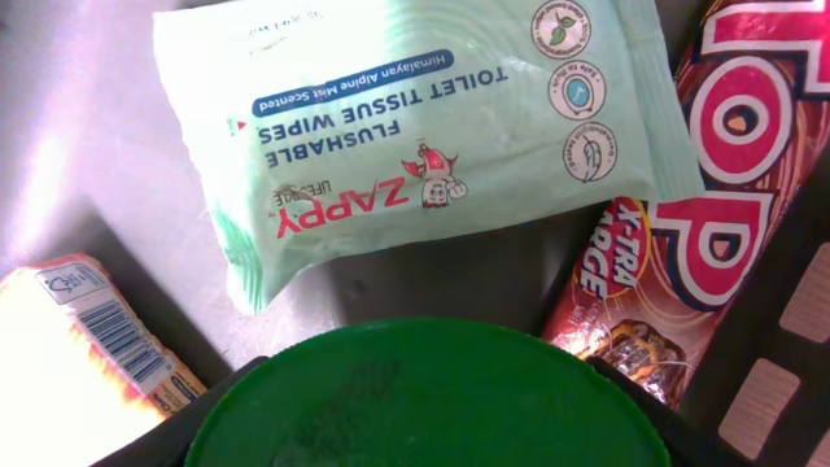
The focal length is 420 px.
Q: If an editor dragged the two together until they overlapped, respecting occlusion by depth, which of the pale green wipes pack @ (398,122) or the green lid @ (431,393) would stay fully visible?
A: The green lid
Q: If the red snack packet @ (669,257) and the green lid @ (431,393) swapped places, would the red snack packet @ (669,257) end up farther from the camera than it is now?
A: No
Q: Which edge of the image, left or right, should be trimmed inward to remove the red snack packet @ (669,257) while keeping the green lid @ (431,393)?
A: Right
Q: If we keep only the pixel columns to the right of the green lid @ (431,393)'s center, is the red snack packet @ (669,257)'s center kept?
A: Yes
Q: Taking the top-left corner as the origin, which would have the maximum y pixel coordinate, the red snack packet @ (669,257) or the green lid @ (431,393)?
A: The green lid
